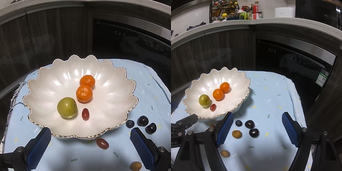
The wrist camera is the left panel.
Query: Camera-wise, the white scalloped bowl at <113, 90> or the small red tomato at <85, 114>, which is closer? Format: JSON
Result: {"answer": "small red tomato"}
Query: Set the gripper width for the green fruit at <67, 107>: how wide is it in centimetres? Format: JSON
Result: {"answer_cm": 5}
